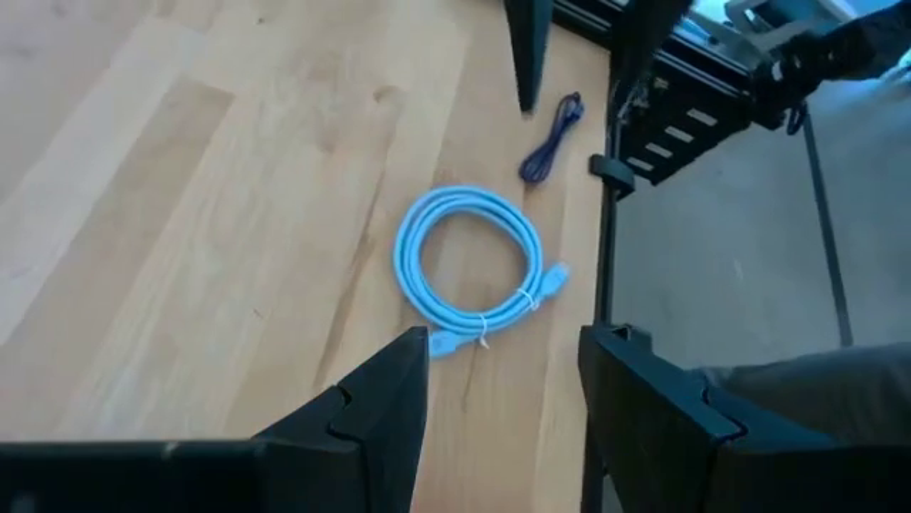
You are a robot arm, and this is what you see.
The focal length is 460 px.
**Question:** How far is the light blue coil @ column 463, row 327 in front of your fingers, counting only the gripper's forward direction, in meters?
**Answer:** About 0.244 meters.

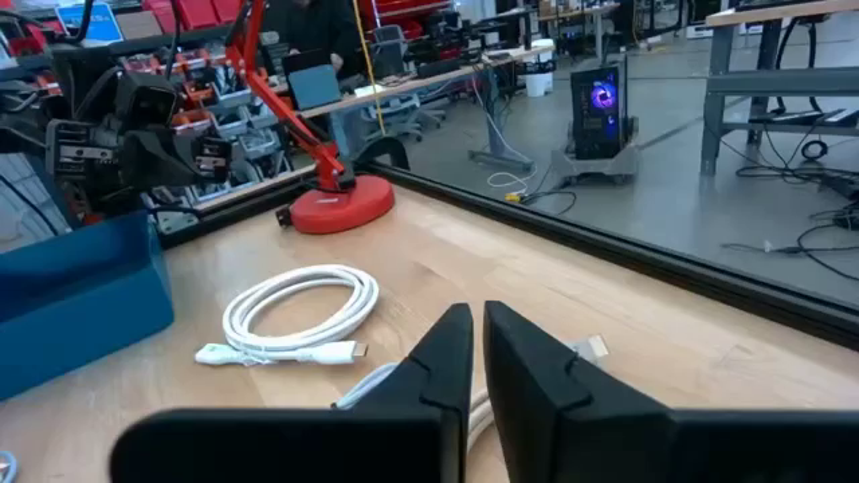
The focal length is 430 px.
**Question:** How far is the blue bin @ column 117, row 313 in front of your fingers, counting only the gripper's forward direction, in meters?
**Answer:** About 0.255 meters.

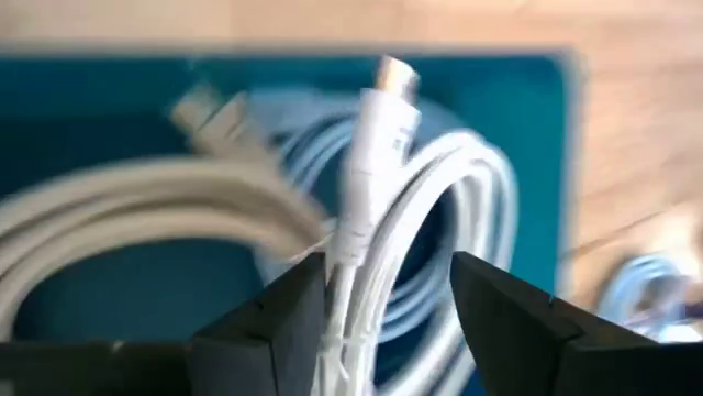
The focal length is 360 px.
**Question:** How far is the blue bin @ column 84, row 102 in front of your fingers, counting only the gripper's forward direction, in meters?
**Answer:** About 0.040 meters.

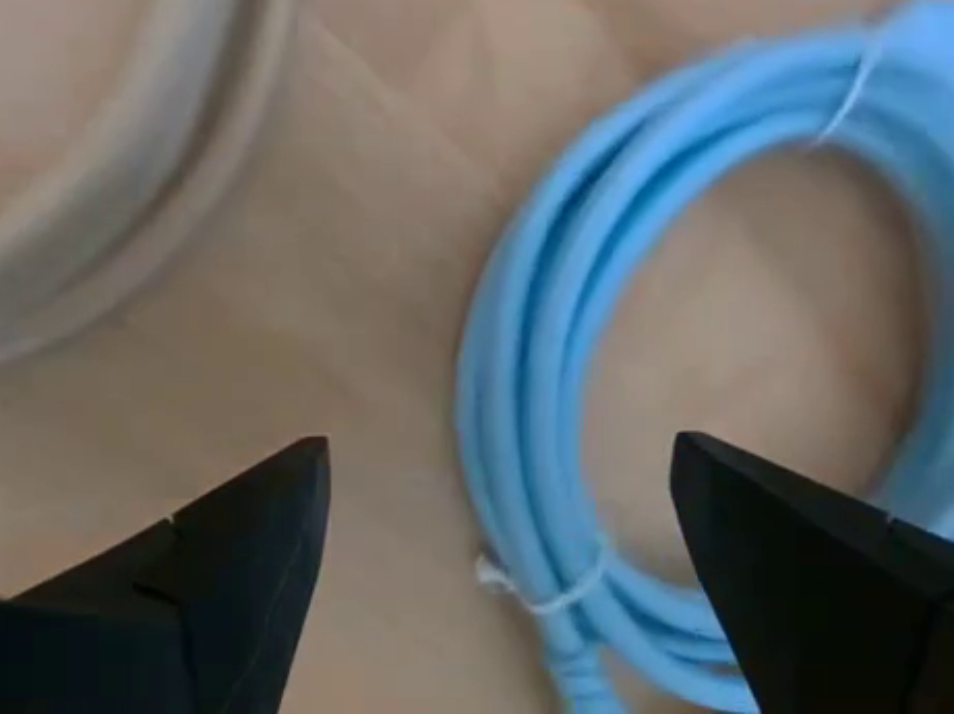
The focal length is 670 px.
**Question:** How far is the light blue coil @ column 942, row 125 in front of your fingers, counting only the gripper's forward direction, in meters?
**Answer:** About 0.045 meters.

